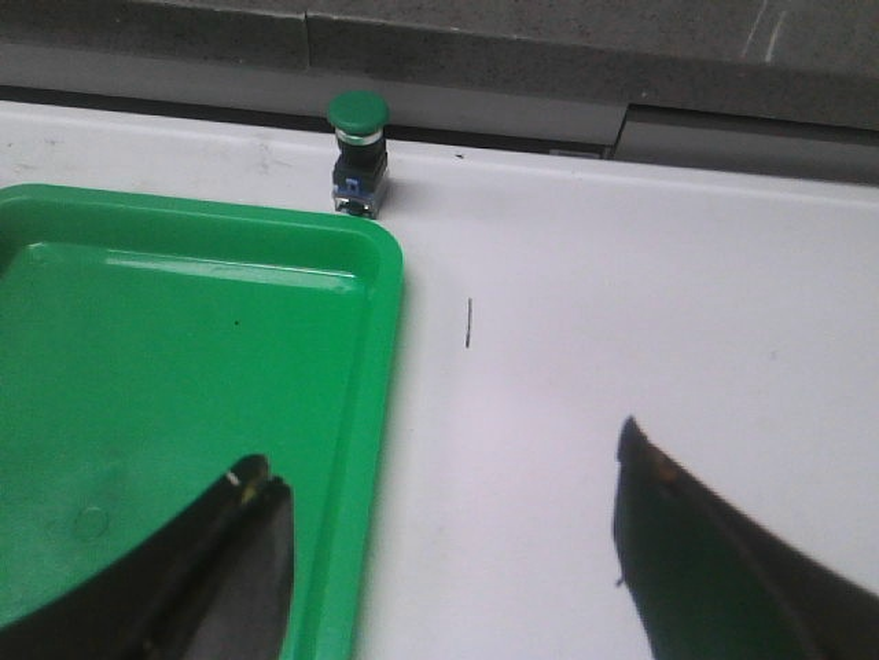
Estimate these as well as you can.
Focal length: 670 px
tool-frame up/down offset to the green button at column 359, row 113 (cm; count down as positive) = -4
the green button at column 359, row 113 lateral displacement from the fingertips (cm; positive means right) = -5
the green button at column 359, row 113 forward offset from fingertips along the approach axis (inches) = 13
